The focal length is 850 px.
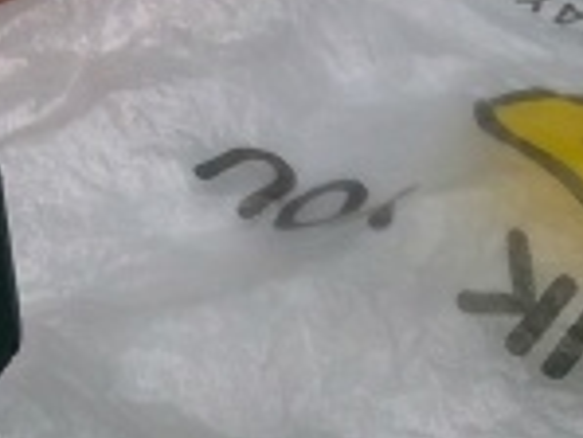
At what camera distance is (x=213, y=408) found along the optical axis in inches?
7.85

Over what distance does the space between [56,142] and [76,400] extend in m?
0.104

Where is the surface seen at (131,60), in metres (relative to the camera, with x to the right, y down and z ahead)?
(-0.059, -0.059, 0.317)

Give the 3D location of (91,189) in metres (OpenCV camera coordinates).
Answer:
(-0.060, -0.009, 0.261)

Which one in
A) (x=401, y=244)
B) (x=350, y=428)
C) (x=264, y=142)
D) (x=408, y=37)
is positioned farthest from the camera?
(x=408, y=37)

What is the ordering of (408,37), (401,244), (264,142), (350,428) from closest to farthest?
(350,428), (401,244), (264,142), (408,37)

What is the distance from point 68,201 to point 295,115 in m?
0.080

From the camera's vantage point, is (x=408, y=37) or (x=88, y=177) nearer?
(x=88, y=177)

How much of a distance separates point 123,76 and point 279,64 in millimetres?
57

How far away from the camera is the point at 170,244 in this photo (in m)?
0.241

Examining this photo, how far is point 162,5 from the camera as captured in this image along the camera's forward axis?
0.343 m

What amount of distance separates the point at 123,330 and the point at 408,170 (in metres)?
0.099

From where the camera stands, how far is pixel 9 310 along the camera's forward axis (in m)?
0.087

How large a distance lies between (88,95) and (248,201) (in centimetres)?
8.2

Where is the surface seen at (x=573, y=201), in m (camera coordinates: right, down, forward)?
(0.081, -0.005, 0.240)

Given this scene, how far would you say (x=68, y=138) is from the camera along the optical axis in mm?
281

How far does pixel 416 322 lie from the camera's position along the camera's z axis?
20.7 centimetres

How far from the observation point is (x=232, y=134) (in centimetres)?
28.0

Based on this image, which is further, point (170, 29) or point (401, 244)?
point (170, 29)

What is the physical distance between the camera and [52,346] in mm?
215

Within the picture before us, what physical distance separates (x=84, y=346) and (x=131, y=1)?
17.6 centimetres

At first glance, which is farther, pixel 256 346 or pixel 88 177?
pixel 88 177

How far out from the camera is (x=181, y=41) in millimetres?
327
